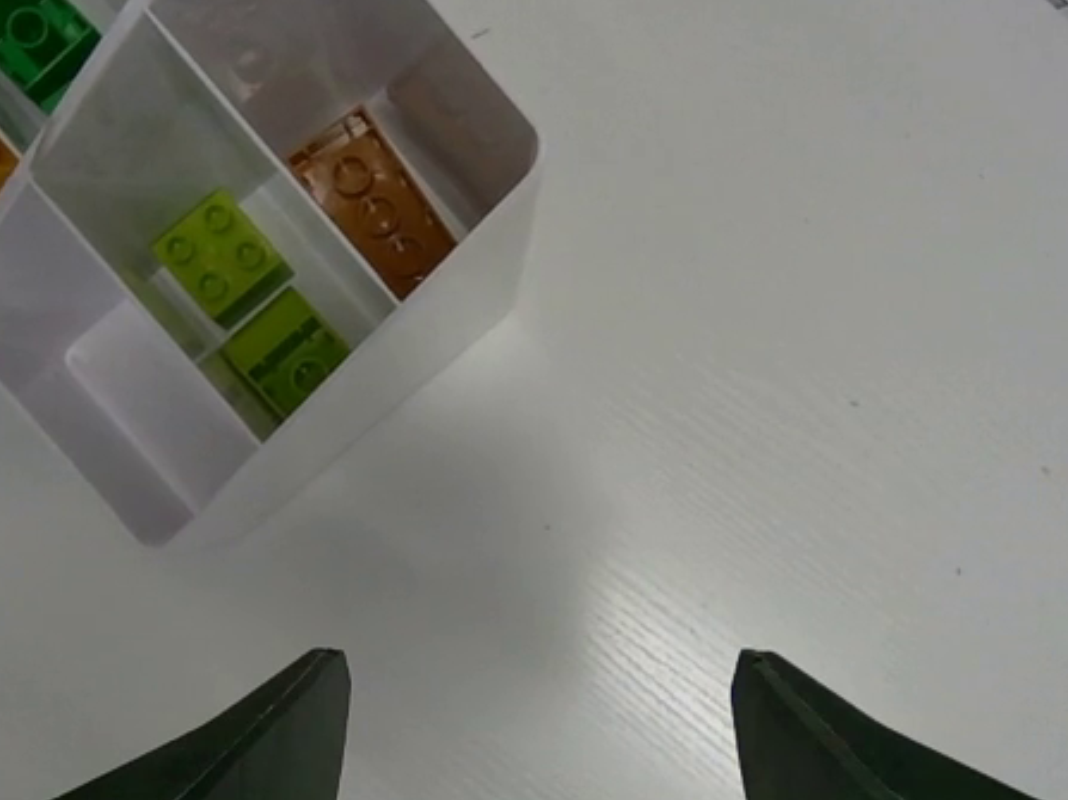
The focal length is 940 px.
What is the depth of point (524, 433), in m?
0.34
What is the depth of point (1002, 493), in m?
0.35
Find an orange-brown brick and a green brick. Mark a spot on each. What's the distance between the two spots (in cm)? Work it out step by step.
Orange-brown brick: at (376, 187), depth: about 30.9 cm
Green brick: at (27, 20), depth: about 30.4 cm
Gap across the image: about 12.5 cm
Depth gap = 30.9 - 30.4 = 0.5 cm
Distance = sqrt(gap across the image^2 + depth gap^2) = sqrt(12.5^2 + 0.5^2) = 12.5 cm
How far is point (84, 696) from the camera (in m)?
0.33
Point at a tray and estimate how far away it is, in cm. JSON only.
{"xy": [326, 402], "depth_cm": 24.6}
